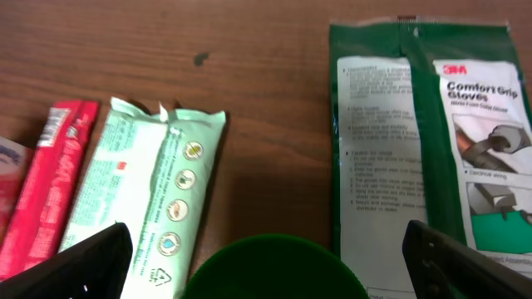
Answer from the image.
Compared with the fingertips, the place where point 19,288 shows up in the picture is lower.
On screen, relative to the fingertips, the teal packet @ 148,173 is higher.
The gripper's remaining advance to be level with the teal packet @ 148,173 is 3 inches.
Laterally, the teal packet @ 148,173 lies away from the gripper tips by 3 inches to the left.
